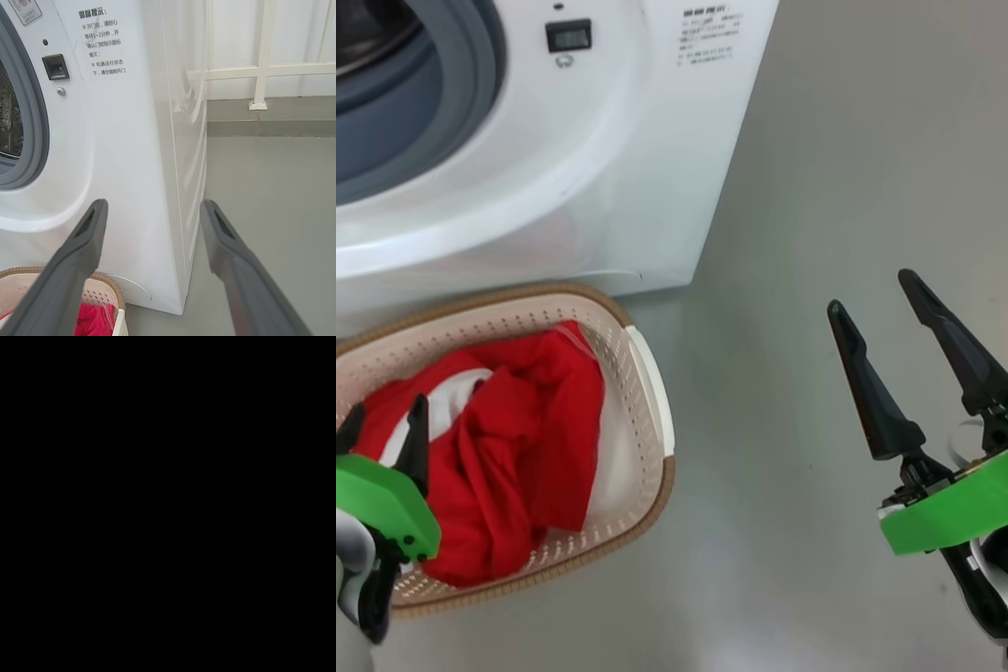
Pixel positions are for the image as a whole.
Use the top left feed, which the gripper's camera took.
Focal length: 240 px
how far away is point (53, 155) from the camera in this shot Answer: 0.274 meters
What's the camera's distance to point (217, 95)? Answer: 1.091 meters
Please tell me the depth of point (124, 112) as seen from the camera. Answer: 0.196 meters
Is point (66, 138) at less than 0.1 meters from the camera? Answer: no
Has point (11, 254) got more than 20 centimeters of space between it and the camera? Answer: yes
